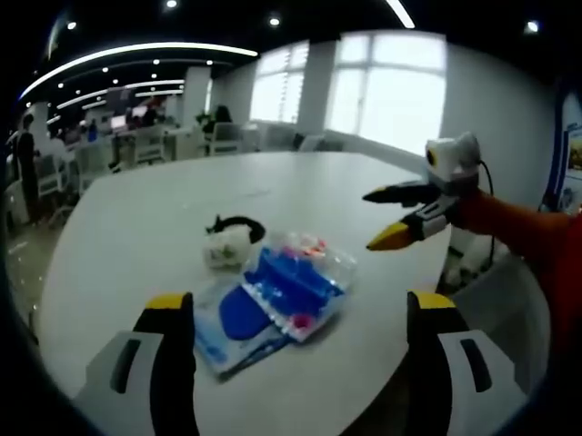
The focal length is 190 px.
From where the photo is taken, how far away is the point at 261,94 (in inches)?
149.15

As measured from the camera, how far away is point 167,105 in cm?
411.5

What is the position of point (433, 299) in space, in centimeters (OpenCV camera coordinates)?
(7.6, 4.9, 8.1)

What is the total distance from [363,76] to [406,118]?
90.1 cm

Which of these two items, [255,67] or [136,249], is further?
[255,67]

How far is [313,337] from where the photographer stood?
0.722 ft

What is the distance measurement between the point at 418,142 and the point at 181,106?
5.853 meters

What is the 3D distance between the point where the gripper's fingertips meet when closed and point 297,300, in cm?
12.9

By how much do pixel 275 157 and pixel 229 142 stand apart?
179.9cm

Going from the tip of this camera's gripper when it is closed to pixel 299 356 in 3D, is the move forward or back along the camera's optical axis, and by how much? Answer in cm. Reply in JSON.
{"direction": "forward", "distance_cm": 6.7}

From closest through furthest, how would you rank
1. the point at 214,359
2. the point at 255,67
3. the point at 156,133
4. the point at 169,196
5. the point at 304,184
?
the point at 214,359 < the point at 169,196 < the point at 304,184 < the point at 156,133 < the point at 255,67

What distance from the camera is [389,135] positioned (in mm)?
2194

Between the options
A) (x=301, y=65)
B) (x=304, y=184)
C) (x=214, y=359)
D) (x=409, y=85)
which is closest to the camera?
(x=214, y=359)

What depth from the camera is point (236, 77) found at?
171.25 inches

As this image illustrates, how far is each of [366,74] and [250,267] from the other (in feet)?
9.673

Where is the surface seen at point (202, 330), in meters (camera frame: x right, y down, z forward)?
(-0.122, 0.148, 0.188)

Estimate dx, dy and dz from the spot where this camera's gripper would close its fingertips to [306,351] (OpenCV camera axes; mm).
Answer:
(13, 126, 75)

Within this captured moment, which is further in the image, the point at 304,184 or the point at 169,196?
the point at 304,184

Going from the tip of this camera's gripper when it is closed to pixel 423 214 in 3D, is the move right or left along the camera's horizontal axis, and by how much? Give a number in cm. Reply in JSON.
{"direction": "right", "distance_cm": 14.2}

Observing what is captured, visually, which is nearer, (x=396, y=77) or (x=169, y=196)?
(x=169, y=196)

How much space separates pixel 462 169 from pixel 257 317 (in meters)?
0.323

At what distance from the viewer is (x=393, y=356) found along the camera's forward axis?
0.189m

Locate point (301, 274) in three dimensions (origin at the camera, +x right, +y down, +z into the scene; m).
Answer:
(0.004, 0.091, 0.276)

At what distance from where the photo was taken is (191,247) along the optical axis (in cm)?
34.1

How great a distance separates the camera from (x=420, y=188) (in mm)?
249

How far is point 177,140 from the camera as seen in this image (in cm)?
242.0

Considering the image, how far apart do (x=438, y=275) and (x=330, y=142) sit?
9.365 feet
